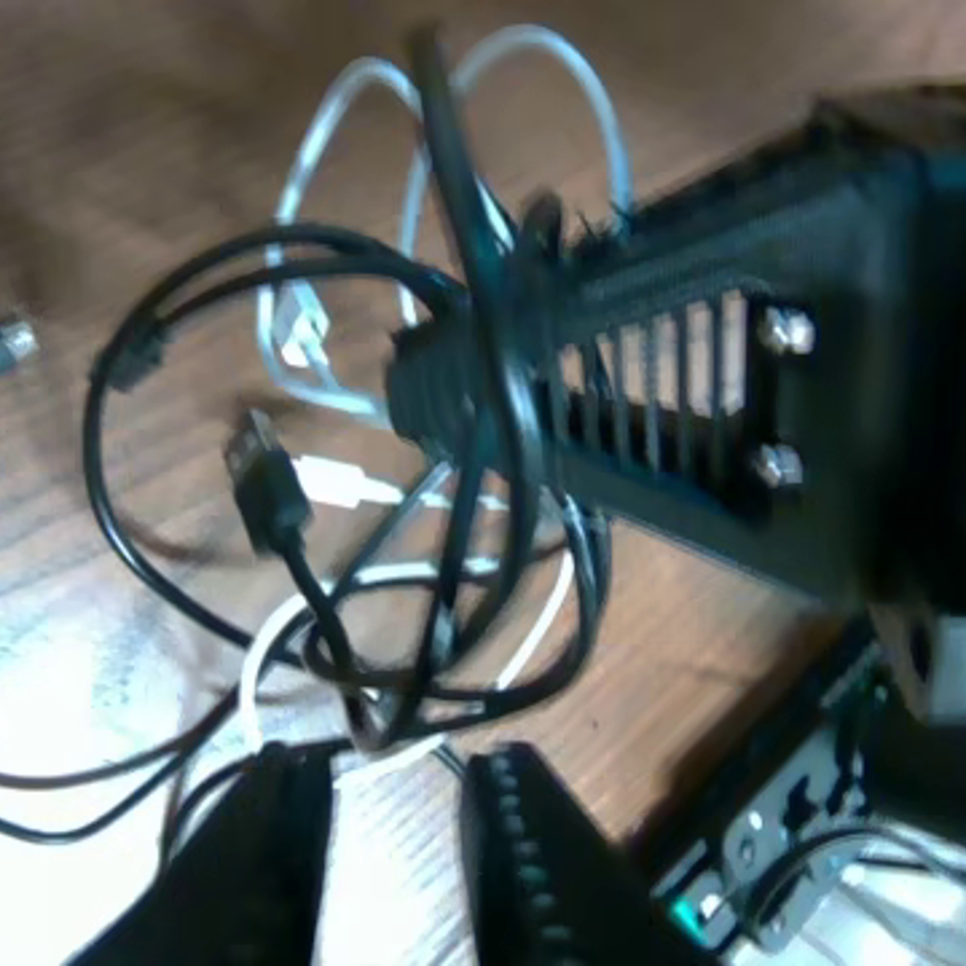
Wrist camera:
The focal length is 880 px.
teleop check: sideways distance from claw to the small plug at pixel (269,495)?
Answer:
33 millimeters to the left
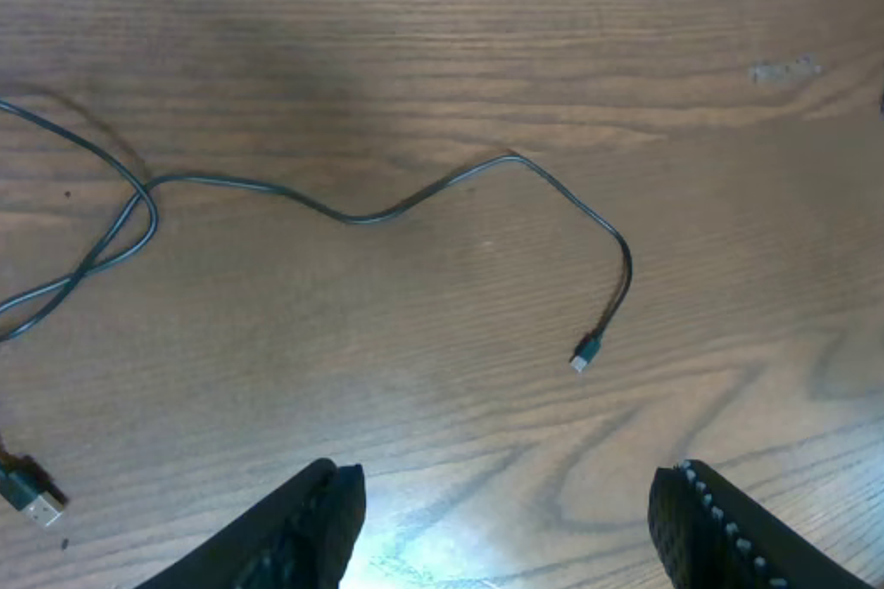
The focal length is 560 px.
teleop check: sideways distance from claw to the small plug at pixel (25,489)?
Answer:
223 millimeters to the left
